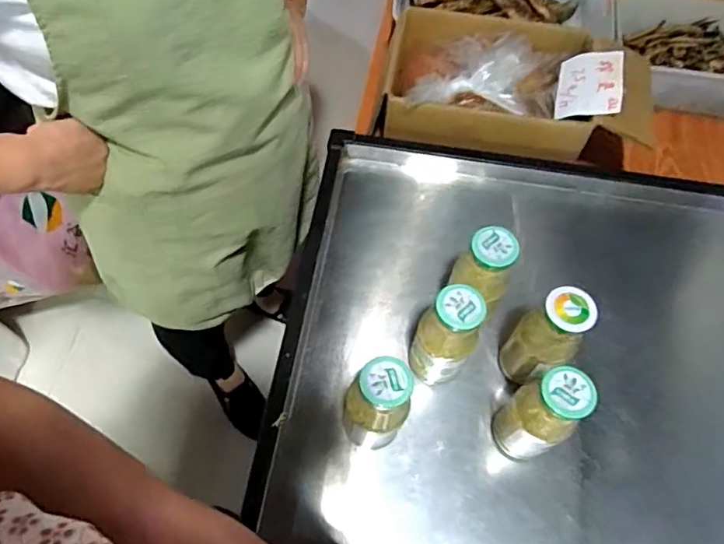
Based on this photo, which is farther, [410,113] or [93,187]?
[410,113]

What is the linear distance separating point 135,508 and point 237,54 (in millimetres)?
451

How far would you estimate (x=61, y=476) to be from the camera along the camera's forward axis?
315mm

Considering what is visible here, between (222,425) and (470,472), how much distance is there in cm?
98.3

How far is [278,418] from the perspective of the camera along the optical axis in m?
0.635

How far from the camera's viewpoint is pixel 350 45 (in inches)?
80.99

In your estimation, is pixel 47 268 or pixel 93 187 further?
pixel 47 268

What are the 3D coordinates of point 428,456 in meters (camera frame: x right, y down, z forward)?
(0.079, 0.219, 0.672)

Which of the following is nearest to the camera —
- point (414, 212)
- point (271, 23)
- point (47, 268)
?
point (271, 23)

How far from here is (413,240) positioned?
0.807m

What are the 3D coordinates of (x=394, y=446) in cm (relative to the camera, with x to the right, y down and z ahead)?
(3.9, 21.2, 68.3)

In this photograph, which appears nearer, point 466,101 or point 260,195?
point 260,195

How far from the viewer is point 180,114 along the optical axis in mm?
577

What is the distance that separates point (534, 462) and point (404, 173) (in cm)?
43.7

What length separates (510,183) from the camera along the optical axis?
82.8 cm

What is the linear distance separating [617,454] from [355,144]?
0.537 meters

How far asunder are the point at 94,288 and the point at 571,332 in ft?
4.731

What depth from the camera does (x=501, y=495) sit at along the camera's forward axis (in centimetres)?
64.1

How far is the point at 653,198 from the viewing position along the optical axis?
2.681ft

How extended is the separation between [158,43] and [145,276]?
0.373 m

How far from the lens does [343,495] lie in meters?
0.653

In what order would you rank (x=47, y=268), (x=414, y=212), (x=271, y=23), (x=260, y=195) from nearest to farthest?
1. (x=271, y=23)
2. (x=260, y=195)
3. (x=414, y=212)
4. (x=47, y=268)

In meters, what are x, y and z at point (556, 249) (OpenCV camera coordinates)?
(0.270, -0.031, 0.796)
